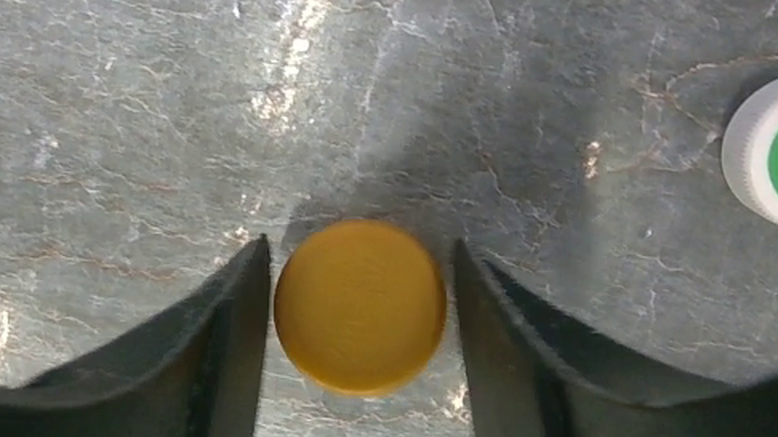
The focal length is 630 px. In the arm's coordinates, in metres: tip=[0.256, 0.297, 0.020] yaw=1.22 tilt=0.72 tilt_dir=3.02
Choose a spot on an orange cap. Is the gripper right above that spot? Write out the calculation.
Orange cap: at (360, 306)
Spot straight below the gripper: (365, 256)
Offset right in the picture ≈ 0.001 m
Offset up in the picture ≈ -0.008 m
Picture right, in the arm's axes = (cos(yaw), sin(yaw)) = (cos(1.22), sin(1.22)) = (0.344, 0.939)
Picture up, in the arm's axes = (-sin(yaw), cos(yaw)) = (-0.939, 0.344)
Move = offset right * picture right + offset up * picture up = 0.001 * (0.344, 0.939) + (-0.008) * (-0.939, 0.344) = (0.008, -0.002) m
New position = tip + move = (0.256, 0.297) + (0.008, -0.002) = (0.264, 0.295) m
Distance to move = sqrt(0.008^2 + (-0.002)^2) = 0.008 m
Lined up (within 0.02 m)? 0.008 < 0.02, so yes
